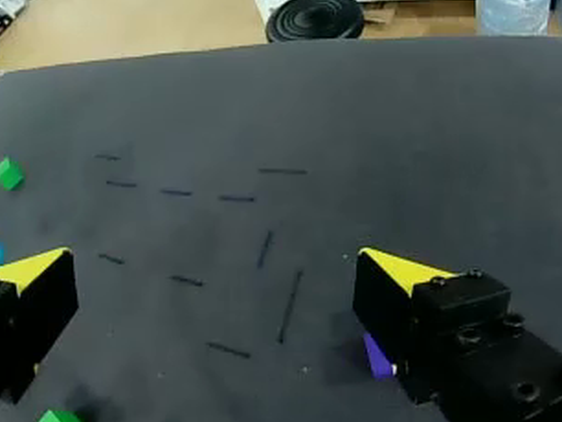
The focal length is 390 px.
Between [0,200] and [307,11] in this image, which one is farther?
[307,11]

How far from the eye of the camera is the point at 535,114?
29.0cm

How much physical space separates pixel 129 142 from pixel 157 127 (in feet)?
0.13

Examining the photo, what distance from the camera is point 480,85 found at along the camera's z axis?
0.32 metres

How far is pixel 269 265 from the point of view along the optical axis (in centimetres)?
30.6

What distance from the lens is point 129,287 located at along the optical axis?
32.9 centimetres

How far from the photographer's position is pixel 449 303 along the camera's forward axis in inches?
2.94

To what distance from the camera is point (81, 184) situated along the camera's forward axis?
0.41 metres

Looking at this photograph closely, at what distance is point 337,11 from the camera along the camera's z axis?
1108 millimetres

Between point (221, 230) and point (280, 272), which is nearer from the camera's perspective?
point (280, 272)

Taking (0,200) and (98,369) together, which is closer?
(98,369)

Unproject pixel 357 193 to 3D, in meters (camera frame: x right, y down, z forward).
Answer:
(0.062, -0.013, 0.314)

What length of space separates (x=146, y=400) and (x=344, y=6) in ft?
3.88

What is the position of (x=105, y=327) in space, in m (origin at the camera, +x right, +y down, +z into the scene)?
(-0.150, 0.112, 0.313)

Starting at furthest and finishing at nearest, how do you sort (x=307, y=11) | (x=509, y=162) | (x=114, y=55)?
1. (x=114, y=55)
2. (x=307, y=11)
3. (x=509, y=162)

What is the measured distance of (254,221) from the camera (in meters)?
0.33

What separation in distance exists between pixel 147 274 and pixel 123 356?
3.12 inches

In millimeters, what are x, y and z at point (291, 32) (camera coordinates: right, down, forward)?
(41, -558, 1130)

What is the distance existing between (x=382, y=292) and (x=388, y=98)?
0.960 feet

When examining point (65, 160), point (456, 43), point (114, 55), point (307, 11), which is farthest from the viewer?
point (114, 55)

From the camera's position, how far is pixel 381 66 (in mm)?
373

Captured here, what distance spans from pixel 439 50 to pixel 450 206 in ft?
0.59

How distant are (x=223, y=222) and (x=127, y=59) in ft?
1.17
